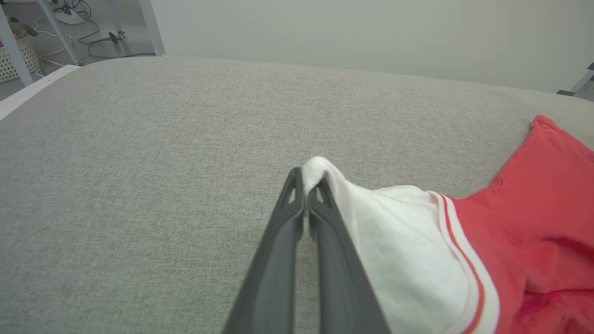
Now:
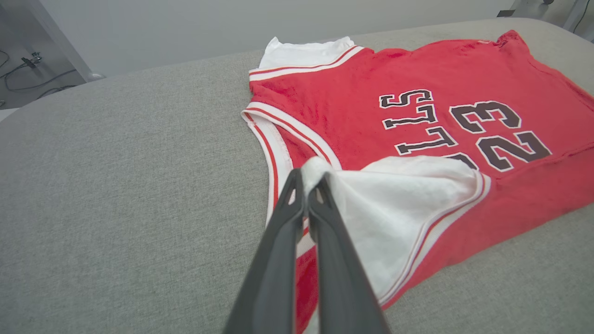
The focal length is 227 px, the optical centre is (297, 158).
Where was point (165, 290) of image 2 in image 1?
[178, 239]
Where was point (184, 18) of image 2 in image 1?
[258, 28]
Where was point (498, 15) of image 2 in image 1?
[558, 92]
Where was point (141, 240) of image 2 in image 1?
[171, 189]
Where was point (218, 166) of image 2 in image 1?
[260, 147]
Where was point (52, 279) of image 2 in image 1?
[79, 198]
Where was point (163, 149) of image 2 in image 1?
[214, 119]
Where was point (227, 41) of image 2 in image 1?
[289, 57]
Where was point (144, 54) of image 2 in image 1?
[214, 50]
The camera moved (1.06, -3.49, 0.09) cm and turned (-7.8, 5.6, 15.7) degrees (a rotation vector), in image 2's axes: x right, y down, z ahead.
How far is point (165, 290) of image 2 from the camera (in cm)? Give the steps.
Same point in image 1: (178, 239)
Lens distortion: small
Corrected for the turn = (178, 239) rotated by (7.8, -5.6, -15.7) degrees = (178, 241)
Parallax in y = 241 - 290 = -49 px
Pixels from centre = 241 - 158 = 83 px
Depth = (focal length · move down - pixels from centre · move ahead) / parallax = (227 · (-3.49) - 83 · 0.09) / (-49) = (-792.23 - 7.47) / (-49) = -799.7 / (-49) = 16.3 cm
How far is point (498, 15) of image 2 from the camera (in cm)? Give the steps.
Same point in image 1: (558, 92)
Lens distortion: too large to triangulate
Depth ≈ 66.8 cm
